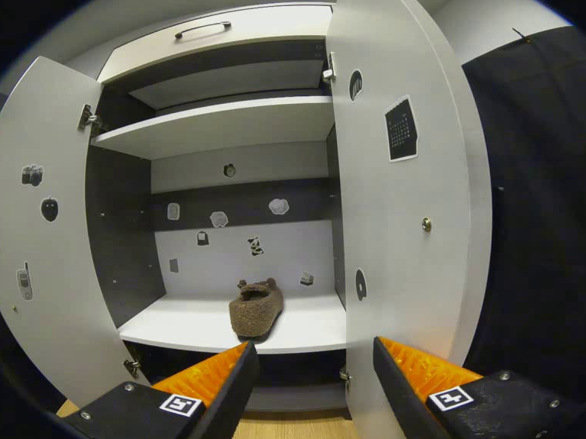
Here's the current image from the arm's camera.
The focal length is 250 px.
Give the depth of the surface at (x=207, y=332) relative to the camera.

It's 17.4 in away.

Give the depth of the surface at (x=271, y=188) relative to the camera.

It's 25.5 in away.

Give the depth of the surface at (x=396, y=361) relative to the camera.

It's 4.2 in away.

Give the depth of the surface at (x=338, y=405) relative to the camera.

It's 15.3 in away.

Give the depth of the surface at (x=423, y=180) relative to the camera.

It's 5.0 in away.

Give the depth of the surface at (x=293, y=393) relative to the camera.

It's 17.7 in away.

